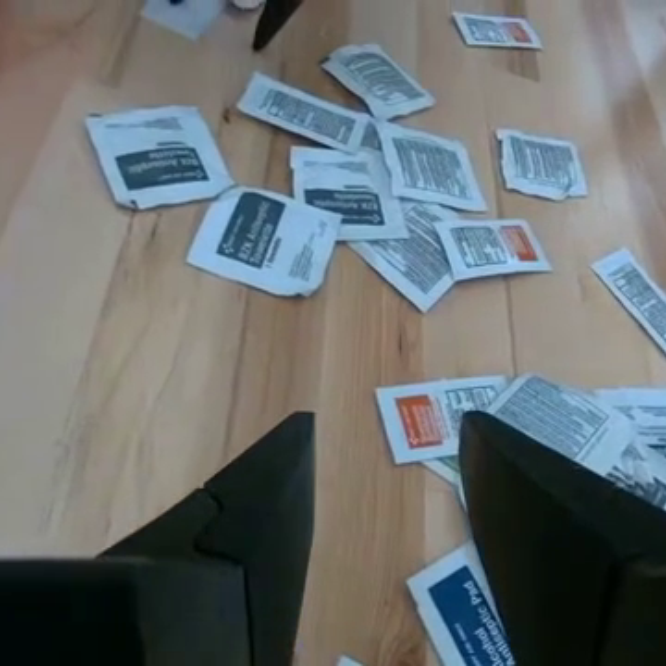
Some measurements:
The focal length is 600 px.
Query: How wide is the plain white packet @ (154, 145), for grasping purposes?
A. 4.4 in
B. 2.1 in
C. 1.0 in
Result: B
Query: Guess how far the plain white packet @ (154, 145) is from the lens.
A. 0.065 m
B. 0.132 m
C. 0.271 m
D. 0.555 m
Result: C
